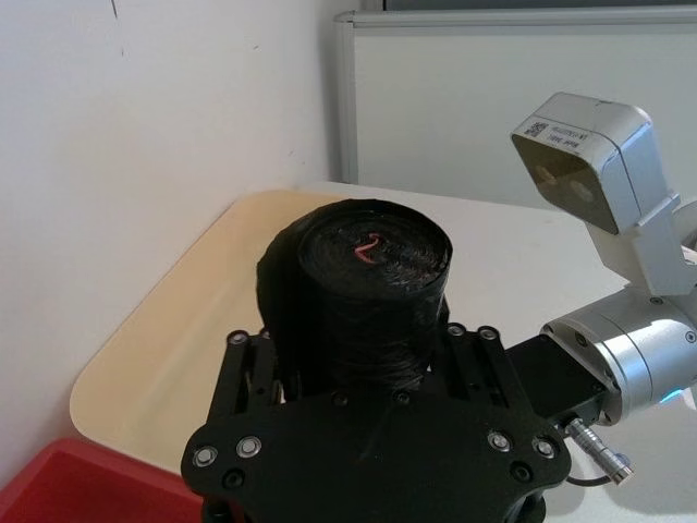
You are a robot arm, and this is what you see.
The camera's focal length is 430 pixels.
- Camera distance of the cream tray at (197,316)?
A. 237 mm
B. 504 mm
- B
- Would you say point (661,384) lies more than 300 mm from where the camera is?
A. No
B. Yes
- A
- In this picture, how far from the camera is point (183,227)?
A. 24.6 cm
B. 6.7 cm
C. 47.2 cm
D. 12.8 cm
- C
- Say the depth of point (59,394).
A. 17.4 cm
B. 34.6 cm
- B
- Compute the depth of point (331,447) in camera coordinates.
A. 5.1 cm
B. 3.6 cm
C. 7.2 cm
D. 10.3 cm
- D
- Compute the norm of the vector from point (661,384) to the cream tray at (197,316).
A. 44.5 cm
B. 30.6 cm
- A
